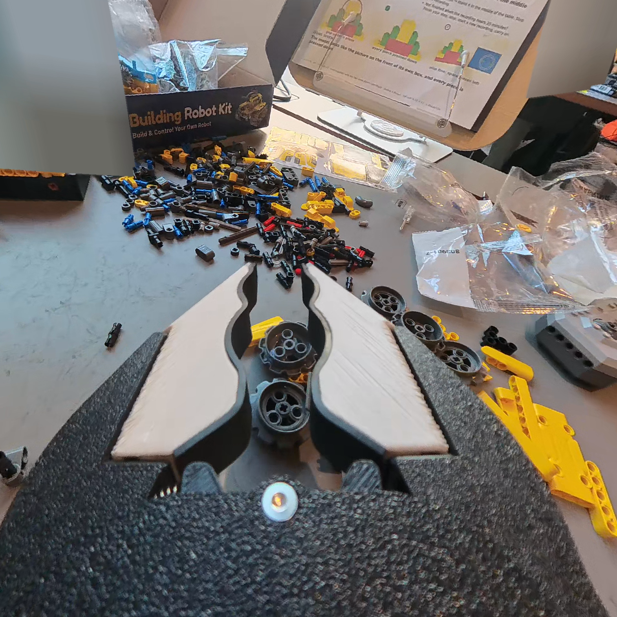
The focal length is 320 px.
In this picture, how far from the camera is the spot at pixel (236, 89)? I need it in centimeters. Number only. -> 38.9
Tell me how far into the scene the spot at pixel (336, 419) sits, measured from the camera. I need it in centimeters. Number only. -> 7.1
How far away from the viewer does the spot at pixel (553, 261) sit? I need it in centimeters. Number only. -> 30.0
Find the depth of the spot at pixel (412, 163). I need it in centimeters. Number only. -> 37.7
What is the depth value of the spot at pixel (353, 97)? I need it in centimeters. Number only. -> 45.5
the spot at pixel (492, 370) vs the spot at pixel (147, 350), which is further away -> spot at pixel (492, 370)
